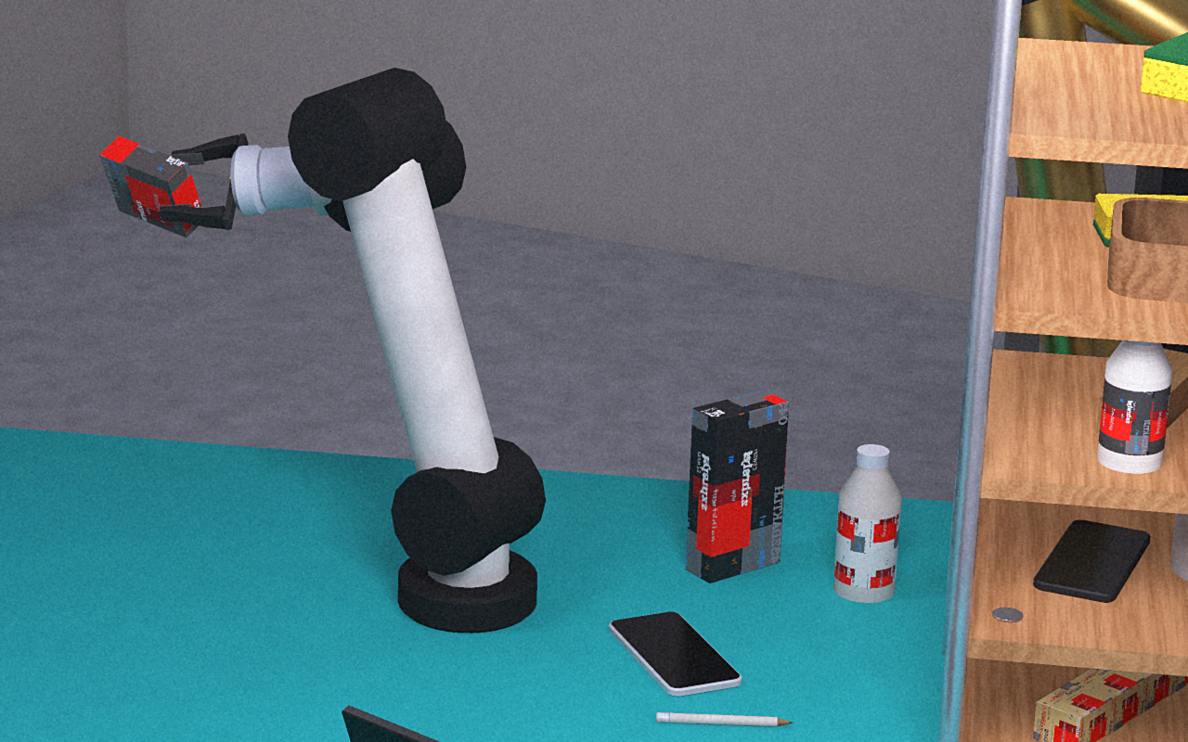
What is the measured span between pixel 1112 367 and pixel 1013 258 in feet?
0.420

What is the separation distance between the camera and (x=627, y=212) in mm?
5763

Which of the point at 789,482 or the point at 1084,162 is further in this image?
the point at 789,482

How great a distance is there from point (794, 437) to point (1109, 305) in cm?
258.6

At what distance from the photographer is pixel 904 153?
5.490 metres

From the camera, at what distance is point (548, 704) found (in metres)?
2.600

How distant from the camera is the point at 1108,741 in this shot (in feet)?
8.298

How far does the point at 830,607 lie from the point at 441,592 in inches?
14.48

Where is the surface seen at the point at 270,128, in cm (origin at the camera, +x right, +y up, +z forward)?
(-65.1, 48.8, 603.3)

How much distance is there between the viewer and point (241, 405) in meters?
4.943

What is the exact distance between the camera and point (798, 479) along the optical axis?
4720mm

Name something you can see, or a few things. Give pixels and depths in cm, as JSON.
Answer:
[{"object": "pen", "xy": [720, 720], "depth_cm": 256.9}, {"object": "phone", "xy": [1091, 561], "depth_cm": 251.4}]

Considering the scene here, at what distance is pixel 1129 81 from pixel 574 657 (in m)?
0.723

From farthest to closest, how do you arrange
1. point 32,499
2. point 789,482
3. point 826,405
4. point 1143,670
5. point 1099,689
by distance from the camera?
point 826,405 > point 789,482 > point 32,499 > point 1099,689 > point 1143,670

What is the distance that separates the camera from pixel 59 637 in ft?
8.835

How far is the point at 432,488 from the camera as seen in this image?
106.03 inches

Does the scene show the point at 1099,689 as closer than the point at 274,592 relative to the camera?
Yes

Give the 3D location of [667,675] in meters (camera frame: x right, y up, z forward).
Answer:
(0.065, -0.268, 2.640)
